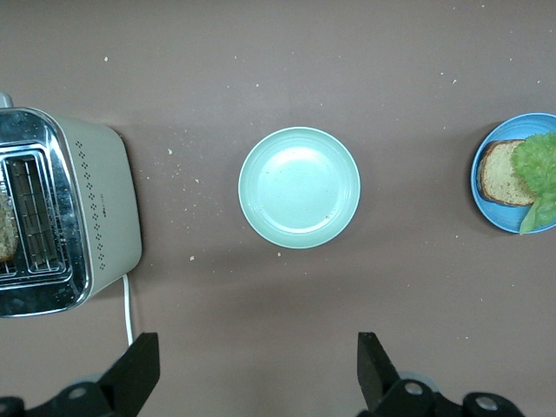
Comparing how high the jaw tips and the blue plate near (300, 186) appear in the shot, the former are lower.
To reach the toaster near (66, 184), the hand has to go left.
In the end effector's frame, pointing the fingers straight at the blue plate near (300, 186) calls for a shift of 4.2 cm to the right and 7.0 cm up.
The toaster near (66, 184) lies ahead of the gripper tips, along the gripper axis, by 23.0 cm.
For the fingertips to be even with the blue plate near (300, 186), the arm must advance 40.9 cm.
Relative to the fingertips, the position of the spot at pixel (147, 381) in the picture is lower.
